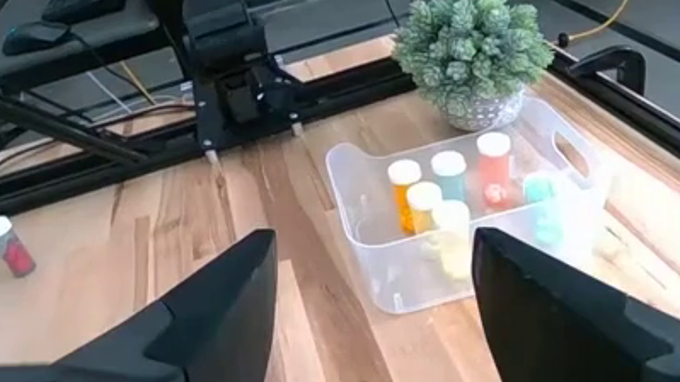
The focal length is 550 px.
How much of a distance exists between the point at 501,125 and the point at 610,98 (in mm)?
127

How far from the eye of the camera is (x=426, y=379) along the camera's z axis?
1.241 feet

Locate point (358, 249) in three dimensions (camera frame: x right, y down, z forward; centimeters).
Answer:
(1.2, 3.9, 37.7)

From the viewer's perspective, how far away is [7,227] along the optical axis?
52.0 centimetres

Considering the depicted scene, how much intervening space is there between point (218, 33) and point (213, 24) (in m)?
0.010

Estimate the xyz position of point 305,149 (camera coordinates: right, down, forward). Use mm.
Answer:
(-39, -48, 629)

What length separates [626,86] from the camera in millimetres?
604

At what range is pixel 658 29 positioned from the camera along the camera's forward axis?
7.795 feet

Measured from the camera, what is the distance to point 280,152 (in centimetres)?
63.3

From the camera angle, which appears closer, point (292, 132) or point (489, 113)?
point (489, 113)

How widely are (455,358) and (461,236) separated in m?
0.084

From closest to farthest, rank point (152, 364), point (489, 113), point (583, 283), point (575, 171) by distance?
1. point (152, 364)
2. point (583, 283)
3. point (575, 171)
4. point (489, 113)

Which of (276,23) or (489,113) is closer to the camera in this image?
(489,113)

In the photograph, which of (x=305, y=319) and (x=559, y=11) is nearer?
(x=305, y=319)

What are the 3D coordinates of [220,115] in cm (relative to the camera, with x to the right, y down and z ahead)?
(-14.7, -9.4, 67.1)

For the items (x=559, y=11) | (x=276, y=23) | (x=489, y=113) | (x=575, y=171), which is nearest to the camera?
(x=575, y=171)

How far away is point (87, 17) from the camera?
98.1 centimetres

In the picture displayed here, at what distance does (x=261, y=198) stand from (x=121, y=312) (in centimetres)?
17.2

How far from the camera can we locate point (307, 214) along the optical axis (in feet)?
1.765

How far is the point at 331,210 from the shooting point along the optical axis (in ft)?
1.759

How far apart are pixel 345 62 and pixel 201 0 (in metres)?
0.261

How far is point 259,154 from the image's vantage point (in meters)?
0.638

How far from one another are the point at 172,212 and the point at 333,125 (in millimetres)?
210
